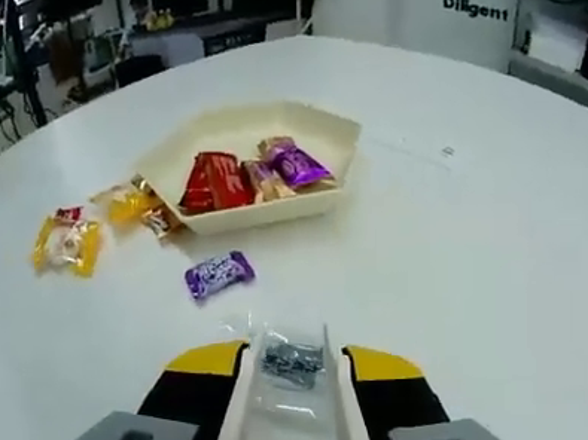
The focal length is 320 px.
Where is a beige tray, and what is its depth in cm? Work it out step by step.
Position in the image: (326, 136)
Endpoints: (149, 184), (355, 144)
Apparent size = √((355 − 149)² + (184 − 144)²) = 210 px
Physical size ≈ 20.3 cm
Distance from the camera = focal length × physical size ÷ apparent size = 320 × 20.3 ÷ 210 = 30.9 cm
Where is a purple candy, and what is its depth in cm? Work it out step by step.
Position in the image: (210, 277)
Endpoints: (187, 286), (247, 262)
Apparent size = √((247 − 187)² + (286 − 262)²) = 65 px
Physical size ≈ 4.4 cm
Distance from the camera = focal length × physical size ÷ apparent size = 320 × 4.4 ÷ 65 = 21.7 cm
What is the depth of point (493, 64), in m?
1.86
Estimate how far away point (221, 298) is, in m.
0.19
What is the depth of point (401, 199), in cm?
26.2
